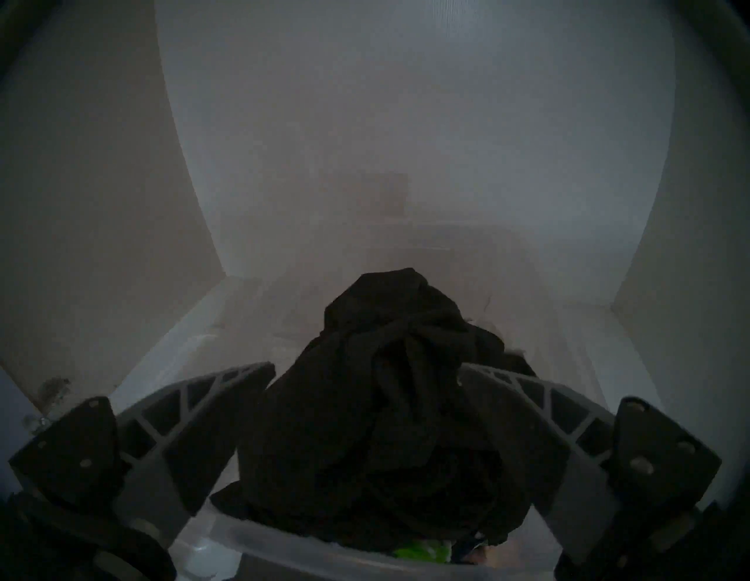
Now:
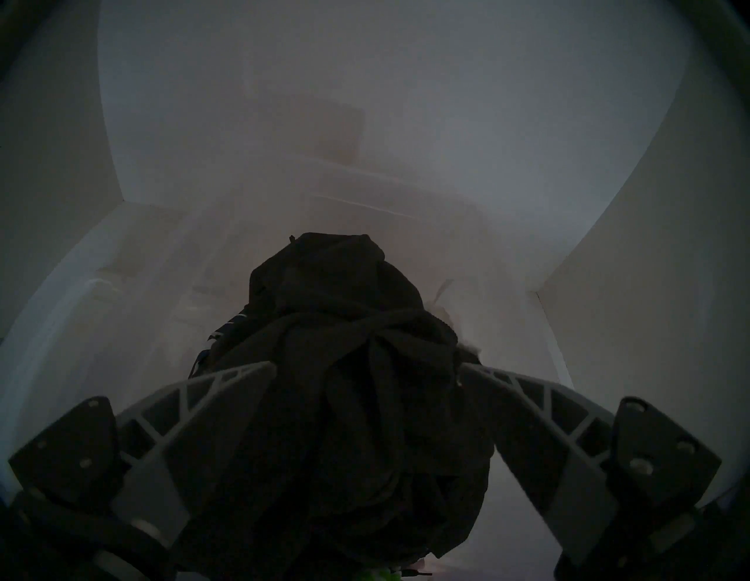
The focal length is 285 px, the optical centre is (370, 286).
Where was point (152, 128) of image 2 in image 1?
[243, 215]
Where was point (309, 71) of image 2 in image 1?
[355, 152]
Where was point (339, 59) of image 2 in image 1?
[376, 138]
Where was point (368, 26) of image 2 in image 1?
[392, 106]
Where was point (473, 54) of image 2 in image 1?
[482, 103]
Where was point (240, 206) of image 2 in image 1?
[318, 268]
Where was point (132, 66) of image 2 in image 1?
[218, 167]
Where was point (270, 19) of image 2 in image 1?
[317, 117]
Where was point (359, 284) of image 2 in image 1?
[401, 300]
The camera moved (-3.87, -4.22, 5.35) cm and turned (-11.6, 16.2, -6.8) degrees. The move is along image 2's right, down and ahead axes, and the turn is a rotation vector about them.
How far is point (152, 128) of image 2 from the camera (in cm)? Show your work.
In image 1: (243, 215)
Lens distortion: too large to triangulate
Estimated depth: about 43.0 cm
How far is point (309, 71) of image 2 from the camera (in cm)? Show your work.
In image 1: (355, 152)
Lens distortion: too large to triangulate
Estimated depth: about 37.5 cm
